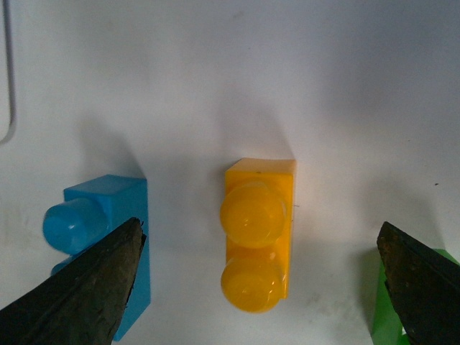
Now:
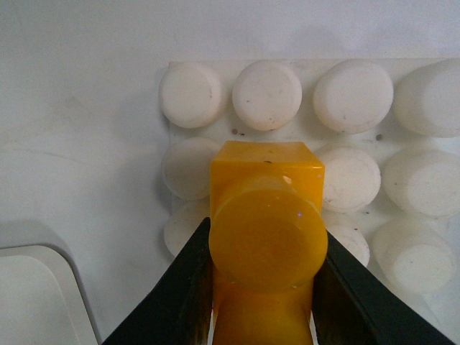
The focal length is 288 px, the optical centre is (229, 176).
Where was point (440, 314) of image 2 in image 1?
out of view
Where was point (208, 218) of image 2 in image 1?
on the gripper
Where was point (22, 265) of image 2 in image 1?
out of view
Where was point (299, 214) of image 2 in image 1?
moved
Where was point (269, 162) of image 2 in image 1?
moved
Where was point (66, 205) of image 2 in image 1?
out of view
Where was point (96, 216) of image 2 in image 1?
out of view
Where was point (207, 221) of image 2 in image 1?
on the gripper
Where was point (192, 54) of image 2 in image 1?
out of view
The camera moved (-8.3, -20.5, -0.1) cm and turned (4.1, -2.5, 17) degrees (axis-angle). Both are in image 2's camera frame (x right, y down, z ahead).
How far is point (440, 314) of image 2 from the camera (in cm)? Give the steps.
Match in image 1: out of view, so can't triangulate
Depth ≈ 14.0 cm
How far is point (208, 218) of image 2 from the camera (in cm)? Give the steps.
Match in image 1: it moves with the camera, so can't triangulate
Depth ≈ 9.3 cm
